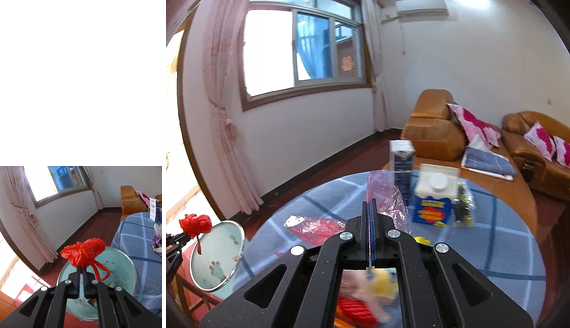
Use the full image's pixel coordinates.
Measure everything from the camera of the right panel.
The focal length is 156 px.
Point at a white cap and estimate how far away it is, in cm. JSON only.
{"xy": [438, 182], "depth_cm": 23.1}
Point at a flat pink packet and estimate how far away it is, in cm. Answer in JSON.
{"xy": [318, 227], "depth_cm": 13.0}
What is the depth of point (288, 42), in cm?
99.9
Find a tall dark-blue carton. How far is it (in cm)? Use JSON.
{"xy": [402, 164], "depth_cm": 27.6}
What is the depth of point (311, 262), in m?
0.064
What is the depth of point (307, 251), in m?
0.068
